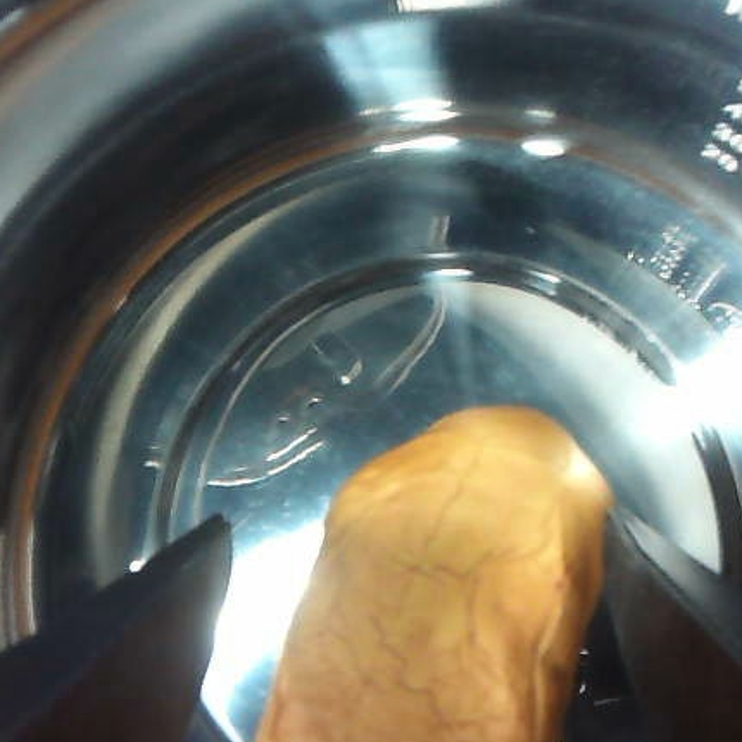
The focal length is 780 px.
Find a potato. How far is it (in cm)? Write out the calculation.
Position in the image: (437, 634)
Edge pixels: (317, 567), (581, 641)
Size in pixels = √((581 − 317)² + (641 − 567)²) = 274 px
Actual size ≈ 4.2 cm
Distance from the camera = focal length × actual size / size in pixels = 780 × 4.2 / 274 = 12.0 cm
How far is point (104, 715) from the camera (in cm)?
8.2
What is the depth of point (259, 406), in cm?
19.3
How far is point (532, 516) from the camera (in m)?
0.120
